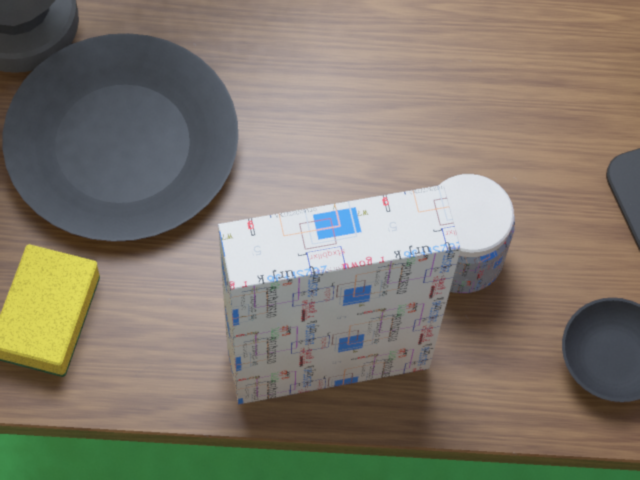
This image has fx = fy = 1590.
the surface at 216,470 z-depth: 2.2 metres
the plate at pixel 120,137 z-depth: 1.6 metres
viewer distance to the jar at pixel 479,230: 1.5 metres
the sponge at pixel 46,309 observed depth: 1.5 metres
